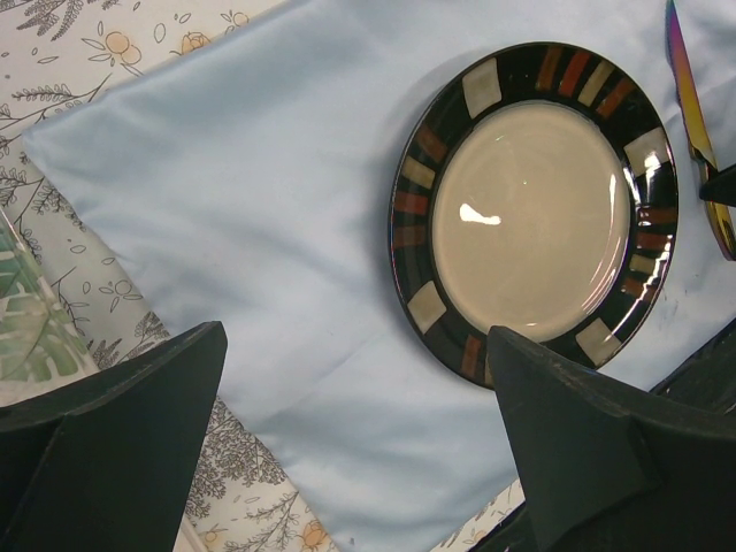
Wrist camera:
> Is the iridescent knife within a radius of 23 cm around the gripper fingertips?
Nope.
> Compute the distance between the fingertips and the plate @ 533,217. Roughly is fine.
20 cm.
